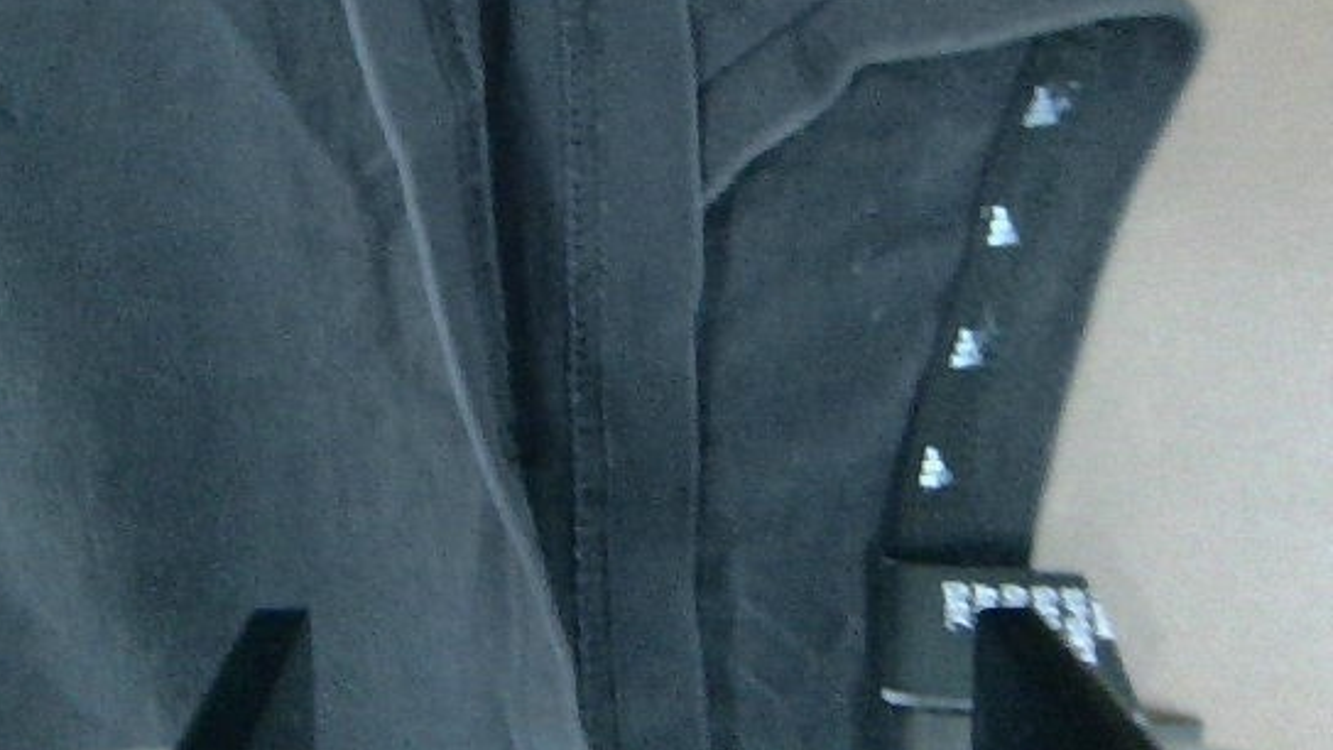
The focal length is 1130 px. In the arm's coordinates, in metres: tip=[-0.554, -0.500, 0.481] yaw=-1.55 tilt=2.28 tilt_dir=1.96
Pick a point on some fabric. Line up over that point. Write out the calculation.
Fabric: pixel (410, 123)
Going straight down, the gripper lands at: (640, 641)
Offset right in the image ~ -0.049 m
Offset up in the image ~ -0.085 m (measured in the arm's xy plane; from this camera angle, the point appears above the landing spot)
Image right, in the arm's axes = (cos(yaw), sin(yaw)) = (cos(-1.55), sin(-1.55)) = (0.021, -1.000)
Image up, in the arm's axes = (-sin(yaw), cos(yaw)) = (1.000, 0.021)
Move = offset right * image right + offset up * image up = -0.049 * (0.021, -1.000) + (-0.085) * (1.000, 0.021) = (-0.086, 0.047) m
New position = tip + move = (-0.554, -0.500) + (-0.086, 0.047) = (-0.640, -0.453) m
Distance to move = sqrt((-0.086)**2 + 0.047**2) = 0.098 m
Lined up before the move (within 0.02 m)? 0.098 >= 0.02, so no
